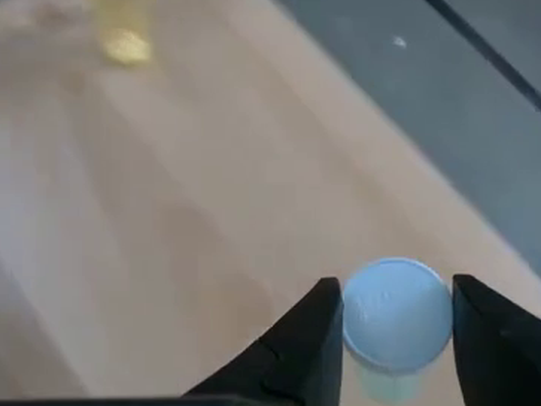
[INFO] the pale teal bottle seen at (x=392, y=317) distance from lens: 9.7 cm
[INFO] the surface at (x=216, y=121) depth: 26.1 cm
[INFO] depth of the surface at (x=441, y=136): 150.7 cm
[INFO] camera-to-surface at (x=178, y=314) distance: 21.5 cm
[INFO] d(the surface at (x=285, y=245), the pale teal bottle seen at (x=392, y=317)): 13.6 cm
